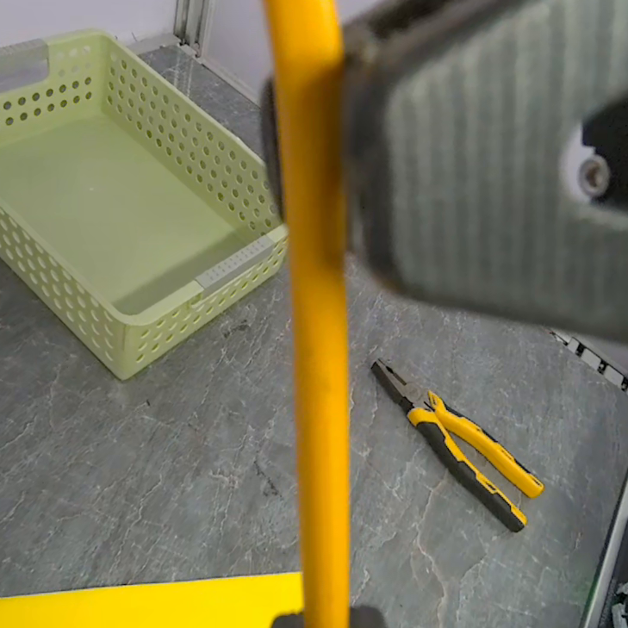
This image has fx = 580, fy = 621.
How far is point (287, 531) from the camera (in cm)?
42.2
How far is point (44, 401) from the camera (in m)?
0.425
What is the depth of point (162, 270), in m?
0.524
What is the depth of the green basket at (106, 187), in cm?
53.0
